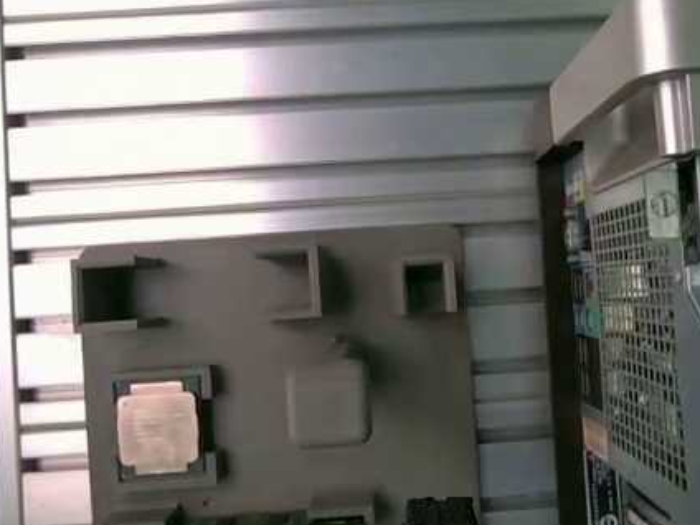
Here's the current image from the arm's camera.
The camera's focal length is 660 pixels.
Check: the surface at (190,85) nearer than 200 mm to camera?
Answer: no
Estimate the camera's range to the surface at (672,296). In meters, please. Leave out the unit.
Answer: 0.229
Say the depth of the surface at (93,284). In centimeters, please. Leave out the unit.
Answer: 35.4
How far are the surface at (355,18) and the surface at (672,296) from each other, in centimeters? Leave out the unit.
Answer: 24.8
